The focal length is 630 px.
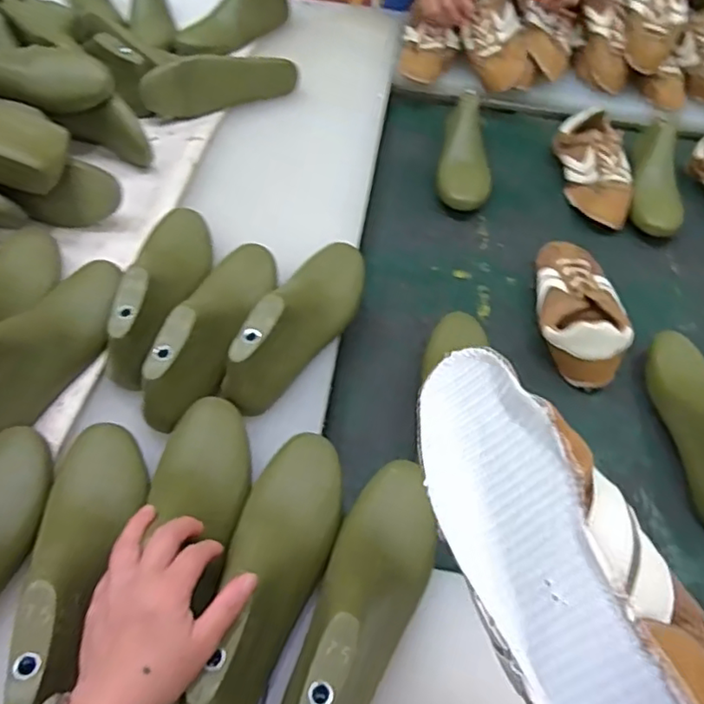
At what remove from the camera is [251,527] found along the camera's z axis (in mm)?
500

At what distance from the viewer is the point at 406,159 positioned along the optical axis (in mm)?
983

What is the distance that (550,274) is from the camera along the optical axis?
0.797m

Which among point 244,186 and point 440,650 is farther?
point 244,186

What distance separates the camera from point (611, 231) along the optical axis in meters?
0.923

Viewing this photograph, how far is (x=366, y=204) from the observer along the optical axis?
89.7cm

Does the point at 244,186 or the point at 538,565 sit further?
the point at 244,186

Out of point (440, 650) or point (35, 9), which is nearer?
point (440, 650)

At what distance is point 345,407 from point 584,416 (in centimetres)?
27.1

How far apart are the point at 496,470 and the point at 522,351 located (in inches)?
17.74

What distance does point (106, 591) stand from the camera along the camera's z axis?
42.1cm

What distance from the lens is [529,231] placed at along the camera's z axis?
0.906 m

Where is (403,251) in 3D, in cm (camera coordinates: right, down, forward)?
(7.0, -13.6, 85.5)

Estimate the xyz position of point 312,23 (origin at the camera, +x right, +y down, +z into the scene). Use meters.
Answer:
(-0.071, -0.590, 1.128)

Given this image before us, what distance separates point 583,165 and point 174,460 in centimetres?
75.1

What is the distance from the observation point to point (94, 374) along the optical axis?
2.096ft

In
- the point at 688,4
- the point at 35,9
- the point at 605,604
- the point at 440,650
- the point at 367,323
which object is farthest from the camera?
the point at 688,4

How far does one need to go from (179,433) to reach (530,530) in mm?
355

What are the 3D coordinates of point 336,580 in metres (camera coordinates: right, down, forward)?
(-0.011, 0.172, 0.473)

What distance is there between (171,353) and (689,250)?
29.35 inches

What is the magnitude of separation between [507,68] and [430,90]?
0.133 m

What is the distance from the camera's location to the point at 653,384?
2.395 ft

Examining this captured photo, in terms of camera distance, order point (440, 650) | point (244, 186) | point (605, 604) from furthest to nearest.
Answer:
point (244, 186), point (440, 650), point (605, 604)
